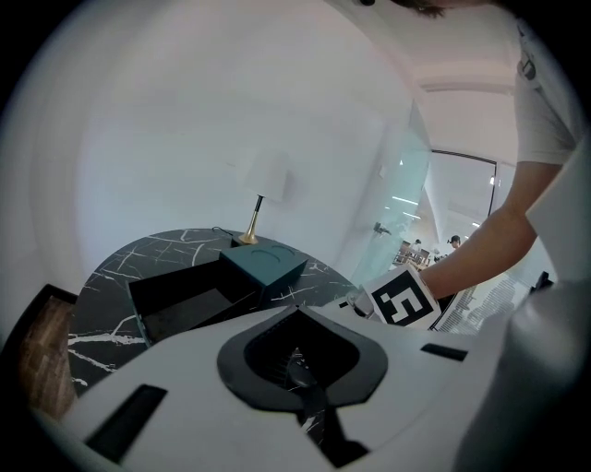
1. Point to the container, then give the depth in mm.
(186, 300), 225 millimeters
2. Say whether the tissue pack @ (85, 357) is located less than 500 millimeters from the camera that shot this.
not found
